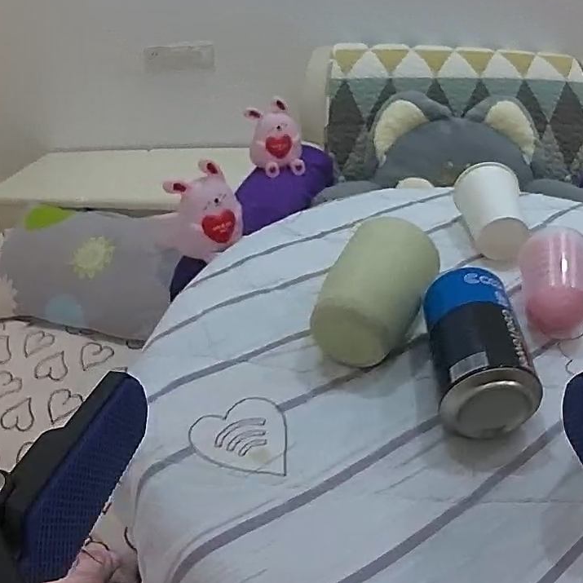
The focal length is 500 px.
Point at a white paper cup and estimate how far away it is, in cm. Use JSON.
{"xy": [487, 196], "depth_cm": 48.2}
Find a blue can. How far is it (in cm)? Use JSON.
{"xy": [487, 379], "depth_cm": 27.0}
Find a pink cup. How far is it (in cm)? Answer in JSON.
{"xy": [555, 254], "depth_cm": 37.9}
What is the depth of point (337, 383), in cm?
33.9
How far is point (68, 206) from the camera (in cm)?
124.5
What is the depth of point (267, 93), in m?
1.420
